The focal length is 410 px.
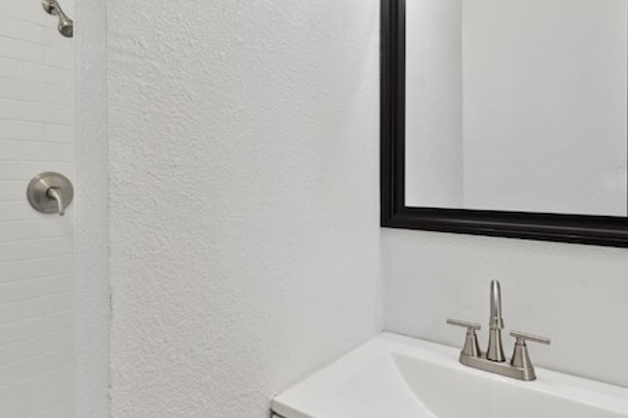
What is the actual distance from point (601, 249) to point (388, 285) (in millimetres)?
537

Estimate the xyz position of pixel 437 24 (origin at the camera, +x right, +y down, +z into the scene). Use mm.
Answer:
(343, -518, 1151)

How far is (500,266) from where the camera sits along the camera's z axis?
43.1 inches

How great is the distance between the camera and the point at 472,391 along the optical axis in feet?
3.29

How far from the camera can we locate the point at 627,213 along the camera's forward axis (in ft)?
3.06

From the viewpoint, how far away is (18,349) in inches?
61.3

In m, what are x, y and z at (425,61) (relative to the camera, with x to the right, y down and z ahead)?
(0.31, -0.42, 1.17)

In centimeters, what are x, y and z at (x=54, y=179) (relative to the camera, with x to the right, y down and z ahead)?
(-105, -12, 161)

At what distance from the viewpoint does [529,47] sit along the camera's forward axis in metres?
1.03

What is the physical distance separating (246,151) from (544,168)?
725 millimetres

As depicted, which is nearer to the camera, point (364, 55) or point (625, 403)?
point (625, 403)

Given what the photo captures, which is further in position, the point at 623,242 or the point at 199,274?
the point at 623,242

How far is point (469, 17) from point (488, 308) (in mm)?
769

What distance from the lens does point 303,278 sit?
967mm

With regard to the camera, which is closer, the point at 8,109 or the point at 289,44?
the point at 289,44

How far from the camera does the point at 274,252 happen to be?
34.7 inches

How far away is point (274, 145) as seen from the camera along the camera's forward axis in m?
0.87

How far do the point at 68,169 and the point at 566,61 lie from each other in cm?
176

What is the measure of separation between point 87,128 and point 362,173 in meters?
0.74

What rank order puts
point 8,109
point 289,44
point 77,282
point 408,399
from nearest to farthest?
point 77,282 → point 289,44 → point 408,399 → point 8,109

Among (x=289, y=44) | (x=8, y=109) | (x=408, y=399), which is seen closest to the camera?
(x=289, y=44)

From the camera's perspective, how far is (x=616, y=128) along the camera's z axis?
3.08 ft

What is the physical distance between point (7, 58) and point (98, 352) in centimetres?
143
